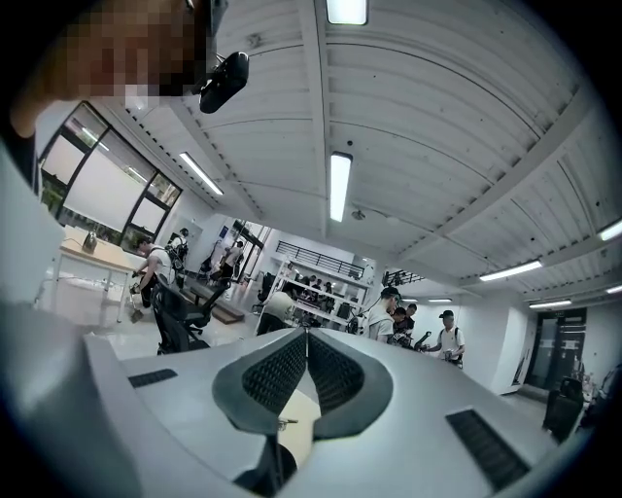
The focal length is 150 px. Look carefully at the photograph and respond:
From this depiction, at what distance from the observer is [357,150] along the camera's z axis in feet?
4.515

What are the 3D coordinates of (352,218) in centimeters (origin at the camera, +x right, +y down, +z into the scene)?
(84.8, -69.9, 271.2)

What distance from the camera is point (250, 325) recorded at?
3317 millimetres

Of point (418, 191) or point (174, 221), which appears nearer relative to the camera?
point (418, 191)

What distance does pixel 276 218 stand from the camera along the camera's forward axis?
13.219 feet

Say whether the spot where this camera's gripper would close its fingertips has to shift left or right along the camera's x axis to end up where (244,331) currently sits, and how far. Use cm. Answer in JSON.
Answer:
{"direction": "left", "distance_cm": 140.0}

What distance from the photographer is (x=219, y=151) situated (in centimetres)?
200.3

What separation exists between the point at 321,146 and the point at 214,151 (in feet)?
6.598

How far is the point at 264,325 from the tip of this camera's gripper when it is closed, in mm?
2408

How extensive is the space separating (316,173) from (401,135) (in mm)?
1210

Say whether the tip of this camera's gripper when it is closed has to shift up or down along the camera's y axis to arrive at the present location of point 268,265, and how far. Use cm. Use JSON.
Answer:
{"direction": "down", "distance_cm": 31.9}

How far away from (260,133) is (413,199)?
86.09 inches

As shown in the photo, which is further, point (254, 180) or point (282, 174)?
point (254, 180)

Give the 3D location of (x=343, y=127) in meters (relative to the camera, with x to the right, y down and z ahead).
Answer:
(0.354, -1.267, 1.181)

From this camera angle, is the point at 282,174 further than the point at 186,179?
No

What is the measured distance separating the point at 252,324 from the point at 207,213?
387.2cm

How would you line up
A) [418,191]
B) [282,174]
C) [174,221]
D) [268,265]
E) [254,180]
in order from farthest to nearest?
[268,265] → [174,221] → [254,180] → [282,174] → [418,191]

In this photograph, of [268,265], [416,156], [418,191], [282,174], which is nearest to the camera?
[416,156]

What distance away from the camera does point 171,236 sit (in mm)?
3037

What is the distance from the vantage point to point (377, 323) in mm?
1257

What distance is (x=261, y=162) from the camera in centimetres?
206.9

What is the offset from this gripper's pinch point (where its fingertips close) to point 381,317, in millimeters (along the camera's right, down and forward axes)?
(711, 548, 1160)

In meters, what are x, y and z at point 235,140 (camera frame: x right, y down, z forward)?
(-1.060, -1.678, 1.713)

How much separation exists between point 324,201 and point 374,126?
50.46 inches

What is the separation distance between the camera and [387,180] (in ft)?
5.238

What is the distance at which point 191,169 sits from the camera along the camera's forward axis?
9.102 feet

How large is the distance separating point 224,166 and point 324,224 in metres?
2.254
